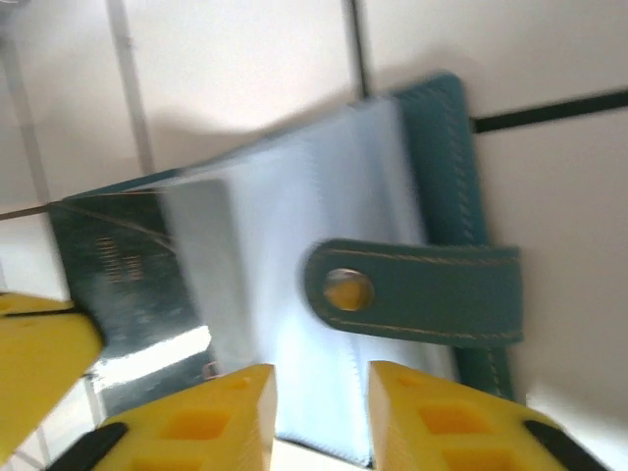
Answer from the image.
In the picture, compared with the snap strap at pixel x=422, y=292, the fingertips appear lower.
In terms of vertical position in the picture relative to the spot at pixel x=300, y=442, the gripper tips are further up.
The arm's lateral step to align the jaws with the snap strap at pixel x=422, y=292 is 2.1cm to the right.
